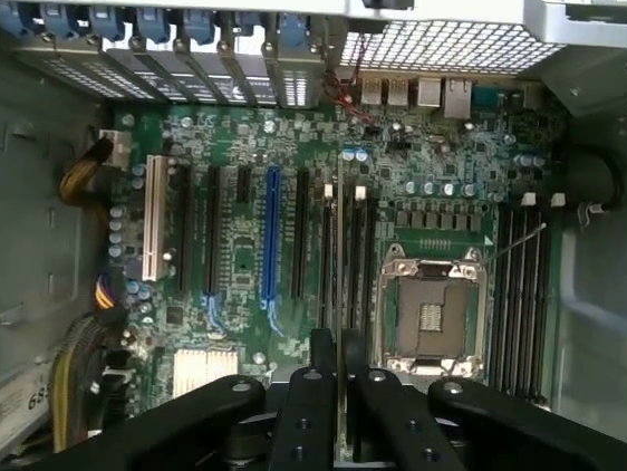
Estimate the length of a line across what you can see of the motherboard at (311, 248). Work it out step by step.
Real size ≈ 27.7 cm
Opposite edges: (109, 260), (498, 238)
Apparent size = √((498 - 109)² + (260 - 238)²) = 390 px
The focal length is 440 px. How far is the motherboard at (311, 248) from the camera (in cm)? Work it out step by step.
Distance from the camera = focal length · real size / apparent size = 440 · 27.7 / 390 = 31.3 cm
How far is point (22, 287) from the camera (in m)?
0.231
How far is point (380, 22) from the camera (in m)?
0.170
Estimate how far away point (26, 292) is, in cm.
23.3
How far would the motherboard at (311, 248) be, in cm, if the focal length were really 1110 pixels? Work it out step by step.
Distance from the camera = focal length · real size / apparent size = 1110 · 27.7 / 390 = 78.8 cm
